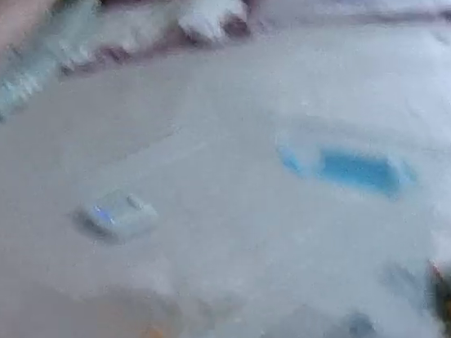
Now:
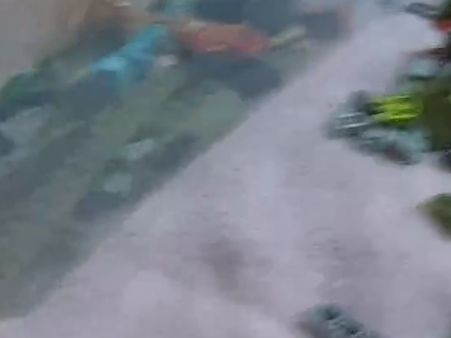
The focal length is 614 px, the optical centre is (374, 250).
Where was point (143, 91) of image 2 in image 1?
out of view
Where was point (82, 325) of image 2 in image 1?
out of view
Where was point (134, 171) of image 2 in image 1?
out of view
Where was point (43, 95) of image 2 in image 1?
out of view
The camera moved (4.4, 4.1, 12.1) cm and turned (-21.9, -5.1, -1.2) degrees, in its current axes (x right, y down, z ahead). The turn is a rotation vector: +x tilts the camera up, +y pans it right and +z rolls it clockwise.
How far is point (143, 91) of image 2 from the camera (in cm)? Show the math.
Same point in image 1: out of view, so can't triangulate
Depth by eye ≈ 18.1 cm
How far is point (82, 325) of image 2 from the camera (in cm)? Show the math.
Same point in image 1: out of view, so can't triangulate
Depth by eye ≈ 17.5 cm
